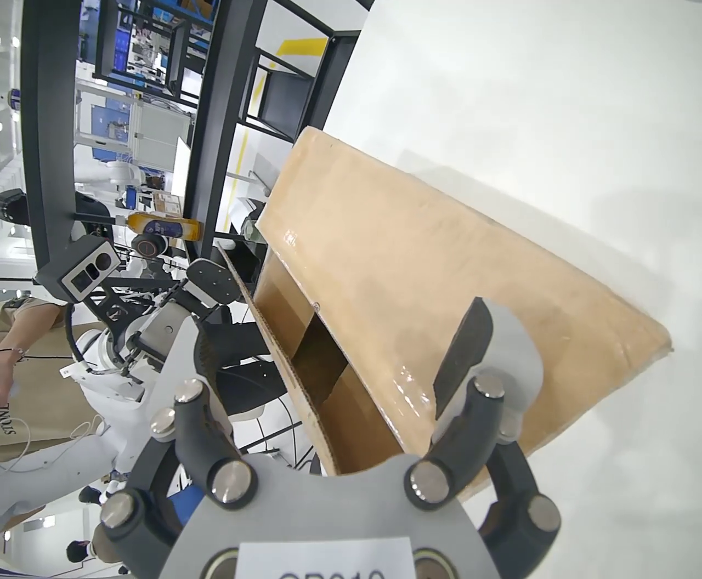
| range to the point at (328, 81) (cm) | 73 |
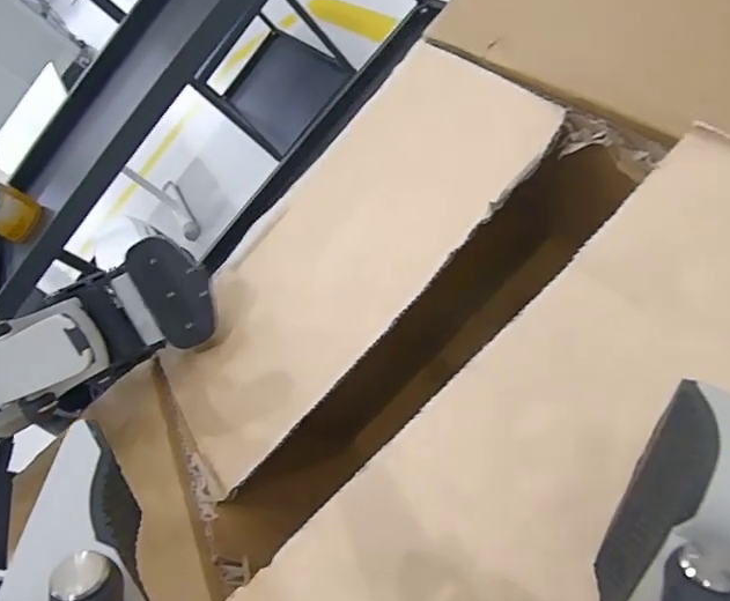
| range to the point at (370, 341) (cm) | 24 |
